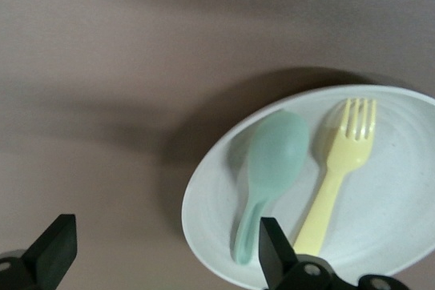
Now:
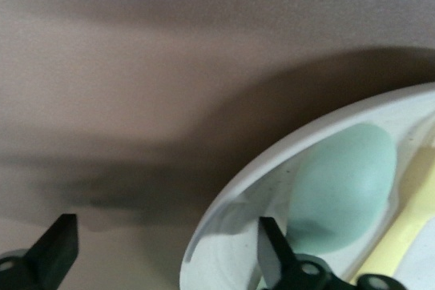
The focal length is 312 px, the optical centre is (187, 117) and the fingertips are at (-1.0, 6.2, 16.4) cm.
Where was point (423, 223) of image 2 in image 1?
[341, 178]
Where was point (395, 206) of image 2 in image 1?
[322, 168]
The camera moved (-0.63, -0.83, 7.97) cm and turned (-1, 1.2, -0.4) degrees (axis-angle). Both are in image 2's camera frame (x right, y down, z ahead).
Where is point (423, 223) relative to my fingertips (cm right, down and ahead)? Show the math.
Match in image 1: (341, 178)
Lens distortion: small
Corrected for the turn = (341, 178) rotated by (1, -1.2, 0.4) degrees = (332, 173)
Disparity in x = 332 - 423 = -91 px
Pixels from centre = 332 - 187 = 145 px
Depth = (focal length × move right - pixels from centre × move ahead) / disparity = (312 × (-0.63) - 145 × 7.97) / (-91) = (-196.56 - 1155.65) / (-91) = -1352.21 / (-91) = 14.9 cm
Right of the camera = (x - centre x) × depth / focal length = (423 - 187) × 14.9 / 312 = 11.3 cm
Down from the camera = (y - centre y) × depth / focal length = (223 - 117) × 14.9 / 312 = 5.1 cm
Offset = (right, down, depth) - fingertips = (11.3, 5.1, 14.9) - (-1.0, 6.2, 16.4) = (12.3, -1.1, -1.5) cm
Is that point where the fingertips would close? no
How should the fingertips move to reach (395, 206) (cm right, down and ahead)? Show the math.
Match in image 1: (322, 168)
Lens distortion: small
Corrected for the turn = (322, 168) rotated by (1, -1.2, 0.4) degrees = (314, 163)
Disparity in x = 314 - 395 = -81 px
Pixels from centre = 314 - 187 = 127 px
Depth = (focal length × move right - pixels from centre × move ahead) / disparity = (312 × (-0.63) - 127 × 7.97) / (-81) = (-196.56 - 1012.19) / (-81) = -1208.75 / (-81) = 14.9 cm
Right of the camera ≈ 10.1 cm
Down from the camera ≈ 4.3 cm
Offset = (right, down, depth) - fingertips = (10.1, 4.3, 14.9) - (-1.0, 6.2, 16.4) = (11.1, -1.9, -1.5) cm
Is that point where the fingertips would close? no
